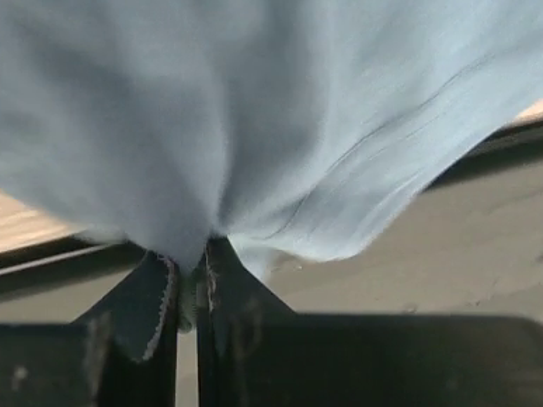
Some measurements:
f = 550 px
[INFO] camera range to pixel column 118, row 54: 12.8 centimetres
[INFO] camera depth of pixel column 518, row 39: 15.7 centimetres
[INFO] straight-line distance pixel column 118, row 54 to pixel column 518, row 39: 10.9 centimetres
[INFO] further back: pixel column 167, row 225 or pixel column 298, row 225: Pixel column 298, row 225
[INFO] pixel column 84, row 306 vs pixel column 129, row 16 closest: Pixel column 129, row 16
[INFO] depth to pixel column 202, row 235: 14.0 centimetres
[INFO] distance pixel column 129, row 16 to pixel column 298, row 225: 8.2 centimetres
